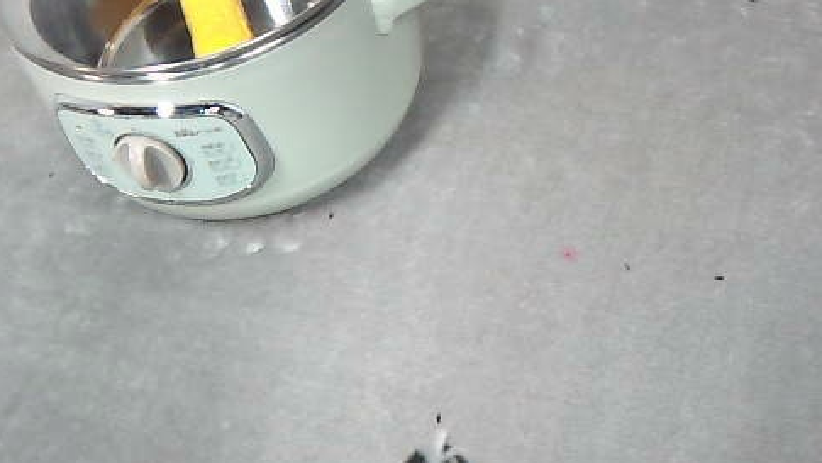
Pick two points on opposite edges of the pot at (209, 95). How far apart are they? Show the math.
Actual span ≈ 22.9 cm
Opposite edges: (26, 68), (421, 68)
Span in the image = 421 − 26 = 395 px
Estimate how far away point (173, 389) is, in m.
0.454
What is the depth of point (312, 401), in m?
0.440
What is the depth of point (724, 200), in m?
0.475
